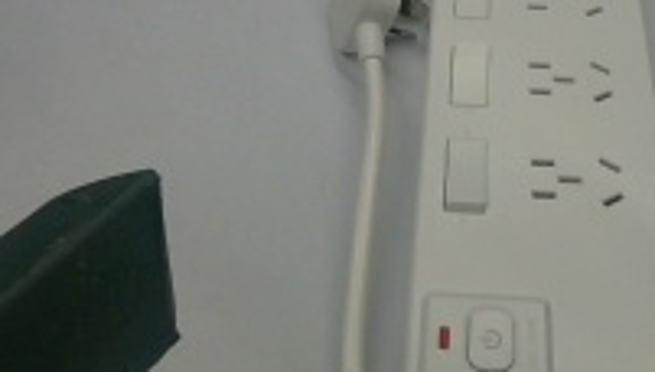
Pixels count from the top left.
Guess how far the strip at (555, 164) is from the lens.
234 mm
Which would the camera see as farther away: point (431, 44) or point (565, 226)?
point (431, 44)
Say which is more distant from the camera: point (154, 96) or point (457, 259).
point (154, 96)
